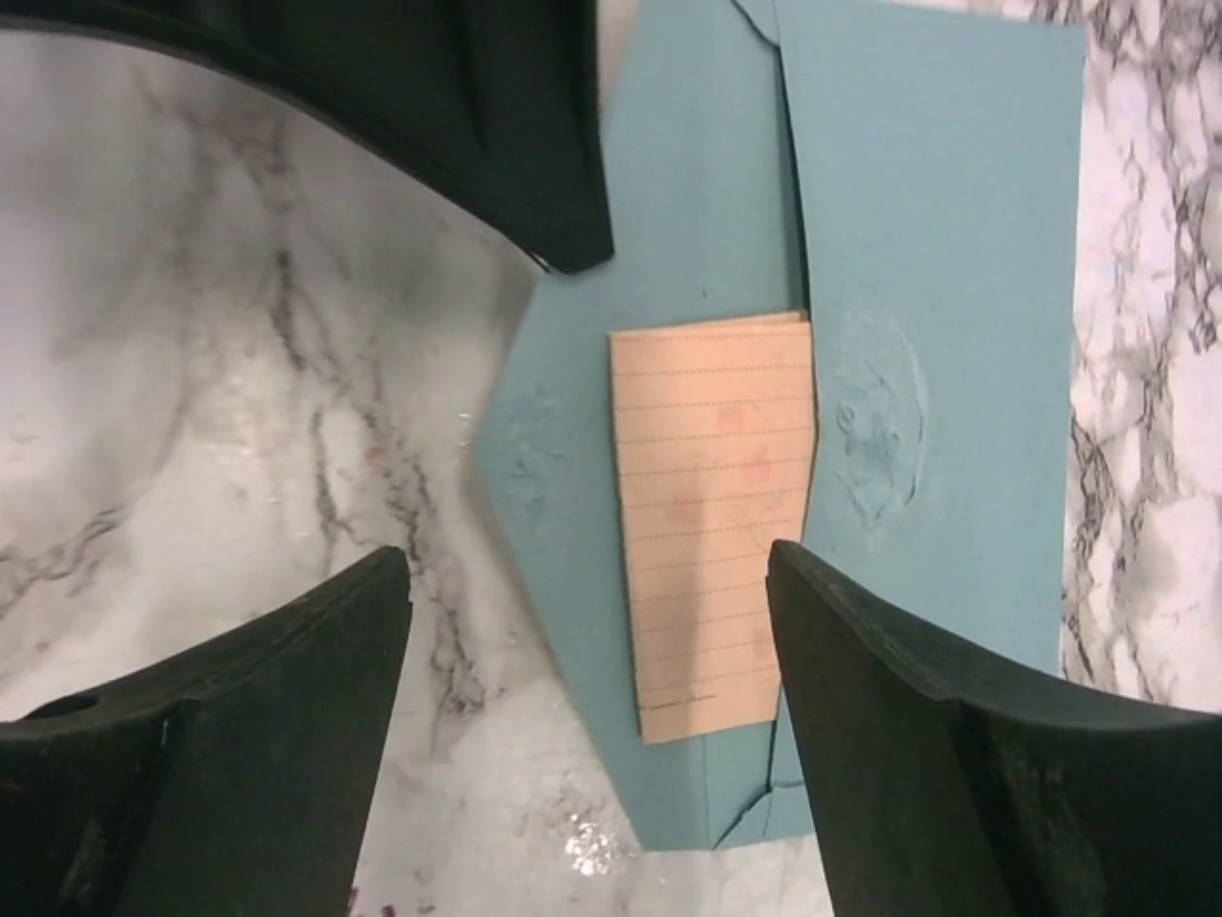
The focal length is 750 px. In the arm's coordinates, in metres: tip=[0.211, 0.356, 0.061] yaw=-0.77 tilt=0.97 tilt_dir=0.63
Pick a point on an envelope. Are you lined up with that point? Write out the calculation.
Envelope: pixel (715, 237)
Where the gripper would land if lowered straight down: (554, 555)
Error right in the picture ≈ 0.040 m
Error up in the picture ≈ 0.082 m
Picture right, in the arm's axes = (cos(yaw), sin(yaw)) = (cos(-0.77), sin(-0.77)) = (0.718, -0.696)
Picture up, in the arm's axes = (-sin(yaw), cos(yaw)) = (0.696, 0.718)
Move = error right × picture right + error up × picture up = 0.040 × (0.718, -0.696) + 0.082 × (0.696, 0.718) = (0.086, 0.031) m
Target = tip + move = (0.211, 0.356) + (0.086, 0.031) = (0.297, 0.387) m
Length of the move = √(0.086² + 0.031²) = 0.091 m
Lined up (within 0.02 m)? 0.091 ≥ 0.02, so no
